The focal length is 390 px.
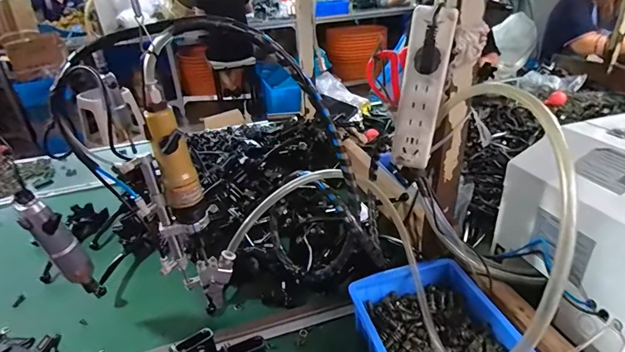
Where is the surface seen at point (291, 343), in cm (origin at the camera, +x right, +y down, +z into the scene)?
(-3.3, 25.4, 58.6)

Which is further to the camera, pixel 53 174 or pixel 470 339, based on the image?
pixel 53 174

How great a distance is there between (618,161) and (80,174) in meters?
1.28

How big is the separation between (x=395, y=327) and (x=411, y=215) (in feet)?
0.74

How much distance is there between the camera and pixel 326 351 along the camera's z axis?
58.1cm

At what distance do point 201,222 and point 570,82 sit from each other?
1.58 metres

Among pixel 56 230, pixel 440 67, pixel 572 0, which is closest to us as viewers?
pixel 440 67

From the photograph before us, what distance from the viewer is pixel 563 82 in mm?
1482

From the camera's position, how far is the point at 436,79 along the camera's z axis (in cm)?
46.3

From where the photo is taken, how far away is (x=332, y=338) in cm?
60.2

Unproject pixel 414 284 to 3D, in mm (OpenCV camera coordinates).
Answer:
(156, 165, 592)

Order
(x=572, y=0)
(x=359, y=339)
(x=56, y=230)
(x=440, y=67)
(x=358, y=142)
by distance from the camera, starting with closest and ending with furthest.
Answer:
(x=440, y=67), (x=56, y=230), (x=359, y=339), (x=358, y=142), (x=572, y=0)

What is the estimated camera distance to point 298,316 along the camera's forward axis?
63.5 centimetres

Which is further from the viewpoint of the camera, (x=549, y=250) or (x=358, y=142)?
(x=358, y=142)

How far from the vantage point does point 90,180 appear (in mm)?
1160

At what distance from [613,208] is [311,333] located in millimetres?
441

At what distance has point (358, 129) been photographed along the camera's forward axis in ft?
3.63

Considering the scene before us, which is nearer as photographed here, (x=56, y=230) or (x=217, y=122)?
(x=56, y=230)

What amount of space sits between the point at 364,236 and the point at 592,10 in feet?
5.97

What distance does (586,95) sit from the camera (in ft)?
4.69

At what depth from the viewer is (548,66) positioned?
5.307 feet

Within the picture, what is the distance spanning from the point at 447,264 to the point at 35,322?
714 millimetres

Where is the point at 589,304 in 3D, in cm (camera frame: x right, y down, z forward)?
(35.9, 16.7, 50.3)
